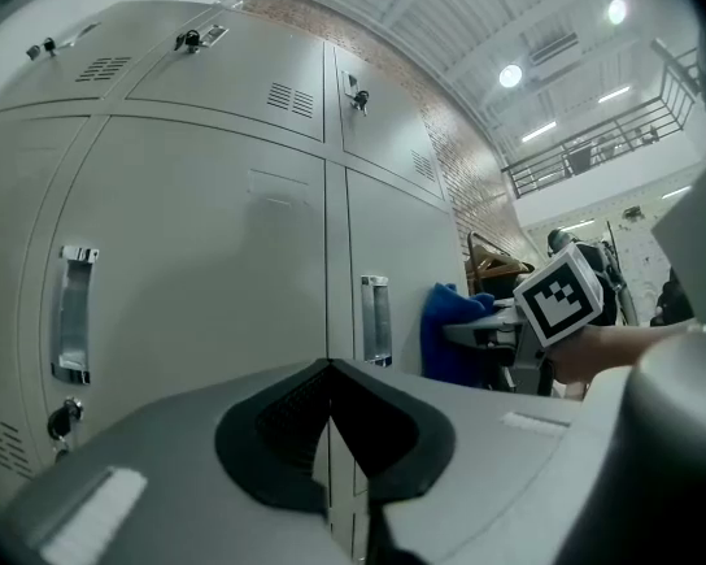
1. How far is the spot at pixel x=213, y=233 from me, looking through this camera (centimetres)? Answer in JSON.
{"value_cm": 13.9}
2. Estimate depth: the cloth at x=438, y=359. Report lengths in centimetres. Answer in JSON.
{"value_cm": 25.5}
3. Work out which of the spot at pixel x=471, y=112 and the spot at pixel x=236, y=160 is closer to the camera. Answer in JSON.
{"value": "spot at pixel x=236, y=160"}
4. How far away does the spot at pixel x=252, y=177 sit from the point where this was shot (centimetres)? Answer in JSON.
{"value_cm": 16.4}
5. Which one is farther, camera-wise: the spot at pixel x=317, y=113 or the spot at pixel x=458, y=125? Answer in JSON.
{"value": "spot at pixel x=458, y=125"}
